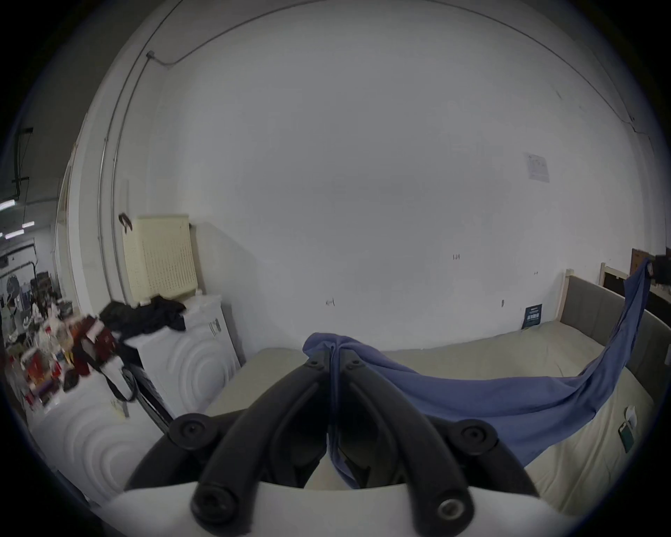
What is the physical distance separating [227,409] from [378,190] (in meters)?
1.13

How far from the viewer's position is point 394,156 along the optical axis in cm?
80.0

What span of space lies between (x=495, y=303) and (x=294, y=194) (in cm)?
122.5

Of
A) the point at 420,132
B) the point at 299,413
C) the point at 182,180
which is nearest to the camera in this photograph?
the point at 299,413

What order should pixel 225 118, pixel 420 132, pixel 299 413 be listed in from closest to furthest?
pixel 299 413
pixel 420 132
pixel 225 118

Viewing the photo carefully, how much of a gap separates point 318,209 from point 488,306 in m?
1.05

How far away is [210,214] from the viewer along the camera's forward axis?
99.4 centimetres

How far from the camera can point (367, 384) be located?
0.08 metres

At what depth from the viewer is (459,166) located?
759mm

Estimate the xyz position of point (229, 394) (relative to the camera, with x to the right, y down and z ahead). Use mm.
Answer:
(-451, 531, 655)

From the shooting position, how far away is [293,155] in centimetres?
86.3

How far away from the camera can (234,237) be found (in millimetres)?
1000

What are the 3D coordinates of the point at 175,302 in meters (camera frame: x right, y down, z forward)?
(-0.729, 0.149, 0.699)

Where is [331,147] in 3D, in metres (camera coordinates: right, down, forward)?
(-0.022, -0.583, 0.830)

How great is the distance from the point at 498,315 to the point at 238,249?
5.032 ft

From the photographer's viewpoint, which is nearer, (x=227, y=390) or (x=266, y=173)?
(x=227, y=390)

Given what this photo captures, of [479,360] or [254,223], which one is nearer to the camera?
[479,360]

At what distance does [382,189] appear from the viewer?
0.84 meters

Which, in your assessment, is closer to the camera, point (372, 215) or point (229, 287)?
point (372, 215)

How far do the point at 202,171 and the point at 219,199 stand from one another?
0.26 meters

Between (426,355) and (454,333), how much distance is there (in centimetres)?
22.5

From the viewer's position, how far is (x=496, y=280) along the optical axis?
33.14 inches

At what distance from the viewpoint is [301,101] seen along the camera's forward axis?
788mm
